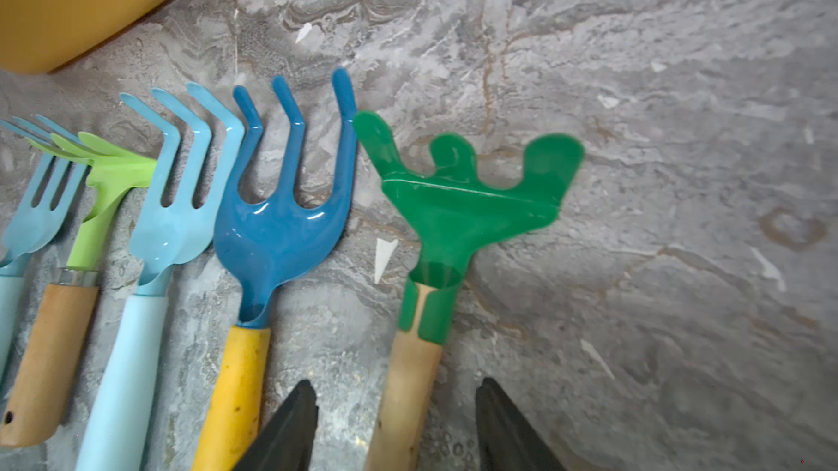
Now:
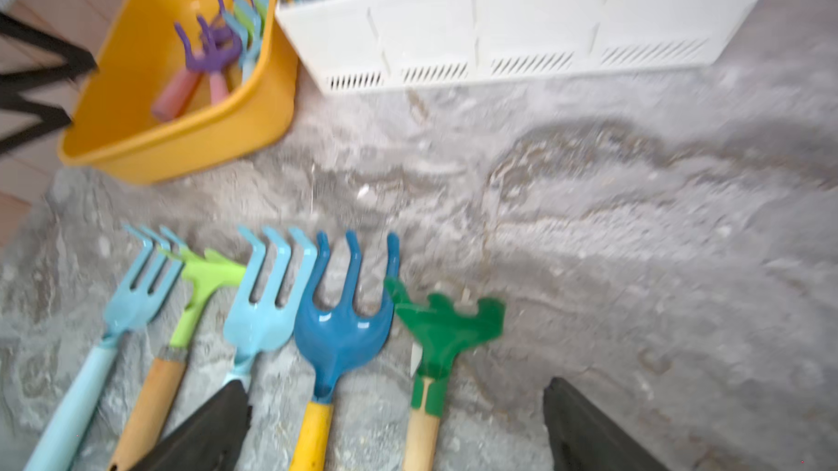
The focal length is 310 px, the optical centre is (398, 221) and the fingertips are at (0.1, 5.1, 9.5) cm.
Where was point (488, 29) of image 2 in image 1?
out of view
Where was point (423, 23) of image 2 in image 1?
out of view
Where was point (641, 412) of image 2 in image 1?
[760, 314]
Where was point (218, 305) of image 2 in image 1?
[130, 214]
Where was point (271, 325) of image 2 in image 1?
[188, 231]
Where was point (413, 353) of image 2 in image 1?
[381, 251]
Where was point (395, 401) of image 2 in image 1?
[354, 319]
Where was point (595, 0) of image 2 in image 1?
out of view
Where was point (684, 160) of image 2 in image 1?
out of view
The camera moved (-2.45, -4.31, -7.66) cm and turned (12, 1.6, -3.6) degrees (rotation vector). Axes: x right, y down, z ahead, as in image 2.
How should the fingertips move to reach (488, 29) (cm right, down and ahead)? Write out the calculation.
Match in image 1: out of view, so can't triangulate
Depth ~ 24.0 cm
Right of the camera ~ 7.0 cm
Down from the camera ~ -13.9 cm
Offset = (right, down, depth) - fingertips = (7.0, -13.9, 24.0) - (0.1, 5.1, 9.5) = (6.9, -19.0, 14.5) cm
If I closed now, would that point be between the fingertips? no
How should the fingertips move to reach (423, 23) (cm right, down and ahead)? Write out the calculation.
Match in image 1: out of view, so can't triangulate
Depth ~ 24.7 cm
Right of the camera ~ 2.0 cm
Down from the camera ~ -14.7 cm
Offset = (right, down, depth) - fingertips = (2.0, -14.7, 24.7) - (0.1, 5.1, 9.5) = (1.9, -19.8, 15.2) cm
If I closed now, would that point be between the fingertips? no
